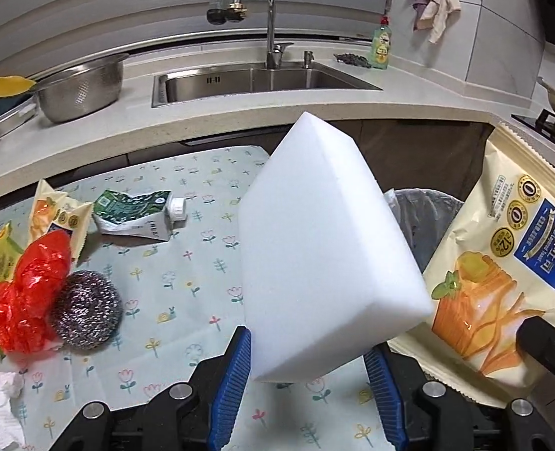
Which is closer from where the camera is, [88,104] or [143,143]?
[143,143]

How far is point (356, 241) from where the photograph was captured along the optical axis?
0.085 metres

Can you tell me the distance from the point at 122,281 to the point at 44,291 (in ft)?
0.373

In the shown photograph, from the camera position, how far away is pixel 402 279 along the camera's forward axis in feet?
0.261

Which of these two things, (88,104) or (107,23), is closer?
(88,104)

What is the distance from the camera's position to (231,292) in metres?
0.298

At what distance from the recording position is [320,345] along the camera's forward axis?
8.7cm

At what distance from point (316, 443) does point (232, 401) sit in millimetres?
153

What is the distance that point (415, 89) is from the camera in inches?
31.79

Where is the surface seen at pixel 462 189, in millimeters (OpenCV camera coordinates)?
(668, -143, 977)

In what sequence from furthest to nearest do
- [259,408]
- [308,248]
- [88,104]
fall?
[88,104], [259,408], [308,248]

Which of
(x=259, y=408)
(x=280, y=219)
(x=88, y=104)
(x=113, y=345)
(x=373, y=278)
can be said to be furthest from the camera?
(x=88, y=104)

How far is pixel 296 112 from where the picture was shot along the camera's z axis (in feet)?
1.913

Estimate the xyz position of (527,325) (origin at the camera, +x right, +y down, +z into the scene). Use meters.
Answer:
(0.127, 0.048, 0.112)

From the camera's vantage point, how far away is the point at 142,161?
53.5 cm

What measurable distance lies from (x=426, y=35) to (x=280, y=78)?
1.971 feet

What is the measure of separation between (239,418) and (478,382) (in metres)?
0.170

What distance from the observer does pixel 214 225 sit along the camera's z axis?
381 millimetres

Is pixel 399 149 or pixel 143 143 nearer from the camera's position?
pixel 143 143

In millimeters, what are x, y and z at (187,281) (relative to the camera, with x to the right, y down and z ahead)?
(-95, 57, 311)

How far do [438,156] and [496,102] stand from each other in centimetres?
47.1

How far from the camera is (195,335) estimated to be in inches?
10.23

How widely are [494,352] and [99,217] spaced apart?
40.8 centimetres
